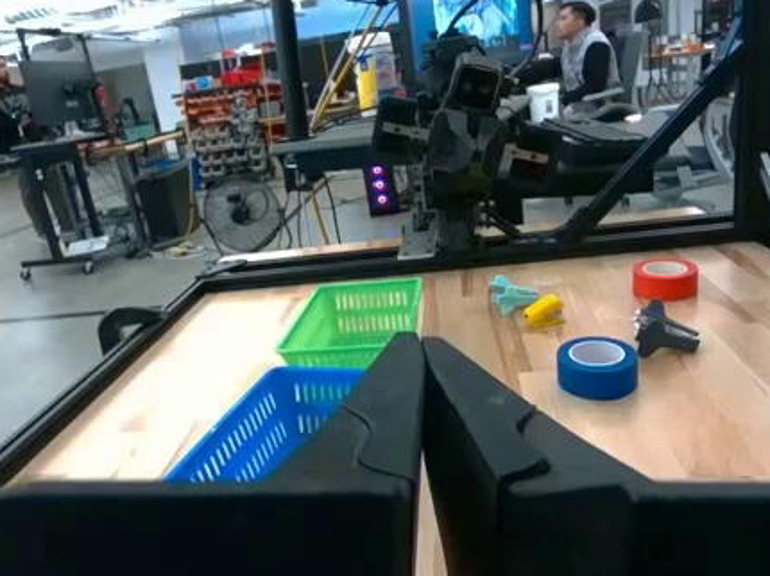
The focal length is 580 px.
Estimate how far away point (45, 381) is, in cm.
219.6
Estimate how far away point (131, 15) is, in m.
3.82
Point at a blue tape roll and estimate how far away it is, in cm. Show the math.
Position in the image: (606, 378)
Edges: (557, 368), (636, 368)
Apparent size = 636 - 557 = 79 px
Actual size: about 4.8 cm
Depth = focal length * actual size / apparent size = 580 * 4.8 / 79 = 35.2 cm
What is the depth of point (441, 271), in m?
0.62
